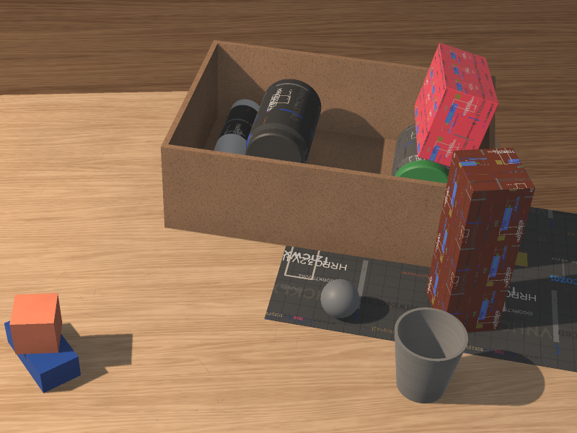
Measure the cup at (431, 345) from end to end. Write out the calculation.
Physical size ≈ 9.5 cm
Endpoints: (431, 308), (431, 402)
Size in pixels = 402 − 308 = 94 px
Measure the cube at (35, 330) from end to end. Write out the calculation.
Physical size ≈ 5.9 cm
Endpoints: (34, 293), (36, 353)
Size in pixels = √((36 − 34)² + (353 − 293)²) = 60 px
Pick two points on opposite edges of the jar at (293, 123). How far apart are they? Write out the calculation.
Physical size ≈ 7.7 cm
Endpoints: (257, 113), (315, 129)
Size in pixels = √((315 − 257)² + (129 − 113)²) = 60 px
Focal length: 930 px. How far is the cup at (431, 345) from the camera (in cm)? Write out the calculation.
Depth = focal length × physical size / size in pixels = 930 × 9.5 / 94 = 94.0 cm
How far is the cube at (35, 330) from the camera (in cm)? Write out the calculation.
Depth = focal length × physical size / size in pixels = 930 × 5.9 / 60 = 91.5 cm
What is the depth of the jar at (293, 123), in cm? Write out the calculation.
Depth = focal length × physical size / size in pixels = 930 × 7.7 / 60 = 119.3 cm
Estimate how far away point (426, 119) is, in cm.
110.7
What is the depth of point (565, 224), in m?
1.19
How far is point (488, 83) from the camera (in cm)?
110.3
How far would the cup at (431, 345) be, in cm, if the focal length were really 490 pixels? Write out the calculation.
Depth = focal length × physical size / size in pixels = 490 × 9.5 / 94 = 49.5 cm
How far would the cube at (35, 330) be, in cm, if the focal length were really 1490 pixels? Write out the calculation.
Depth = focal length × physical size / size in pixels = 1490 × 5.9 / 60 = 146.5 cm
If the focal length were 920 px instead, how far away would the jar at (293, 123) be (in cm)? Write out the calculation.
Depth = focal length × physical size / size in pixels = 920 × 7.7 / 60 = 118.1 cm
